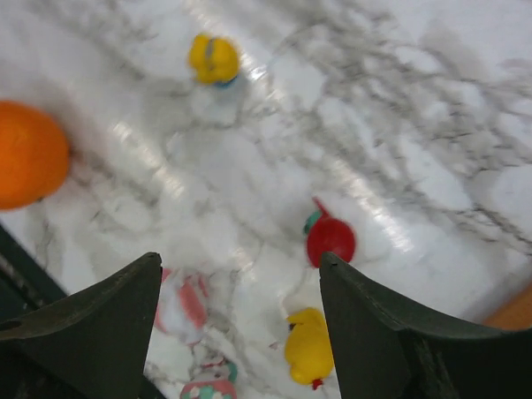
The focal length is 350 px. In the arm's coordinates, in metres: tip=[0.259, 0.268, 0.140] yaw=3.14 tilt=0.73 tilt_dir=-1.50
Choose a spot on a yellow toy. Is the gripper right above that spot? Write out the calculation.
Yellow toy: at (308, 357)
Where the gripper would land: (255, 216)
Offset right in the picture ≈ 0.038 m
Offset up in the picture ≈ -0.090 m
Picture right, in the arm's axes = (cos(yaw), sin(yaw)) = (cos(3.14), sin(3.14)) = (-1.000, 0.002)
Picture up, in the arm's axes = (-sin(yaw), cos(yaw)) = (-0.002, -1.000)
Move = offset right × picture right + offset up × picture up = 0.038 × (-1.000, 0.002) + (-0.090) × (-0.002, -1.000) = (-0.038, 0.090) m
Target = tip + move = (0.259, 0.268) + (-0.038, 0.090) = (0.221, 0.358) m
Length of the move = √((-0.038)² + 0.090²) = 0.098 m
Lined up (within 0.02 m)? 0.098 ≥ 0.02, so no
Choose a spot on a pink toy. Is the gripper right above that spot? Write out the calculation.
Pink toy: at (181, 317)
Where the gripper would land: (255, 216)
Offset right in the picture ≈ -0.047 m
Offset up in the picture ≈ -0.060 m
Picture right, in the arm's axes = (cos(yaw), sin(yaw)) = (cos(3.14), sin(3.14)) = (-1.000, 0.002)
Picture up, in the arm's axes = (-sin(yaw), cos(yaw)) = (-0.002, -1.000)
Move = offset right × picture right + offset up × picture up = -0.047 × (-1.000, 0.002) + (-0.060) × (-0.002, -1.000) = (0.047, 0.060) m
Target = tip + move = (0.259, 0.268) + (0.047, 0.060) = (0.306, 0.328) m
Length of the move = √(0.047² + 0.060²) = 0.076 m
Lined up (within 0.02 m)? 0.076 ≥ 0.02, so no
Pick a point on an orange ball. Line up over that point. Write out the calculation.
Orange ball: at (18, 147)
Where the gripper would land: (255, 216)
Offset right in the picture ≈ -0.144 m
Offset up in the picture ≈ 0.053 m
Picture right, in the arm's axes = (cos(yaw), sin(yaw)) = (cos(3.14), sin(3.14)) = (-1.000, 0.002)
Picture up, in the arm's axes = (-sin(yaw), cos(yaw)) = (-0.002, -1.000)
Move = offset right × picture right + offset up × picture up = -0.144 × (-1.000, 0.002) + 0.053 × (-0.002, -1.000) = (0.144, -0.053) m
Target = tip + move = (0.259, 0.268) + (0.144, -0.053) = (0.403, 0.215) m
Length of the move = √(0.144² + (-0.053)²) = 0.153 m
Lined up before moving (within 0.02 m)? 0.153 ≥ 0.02, so no
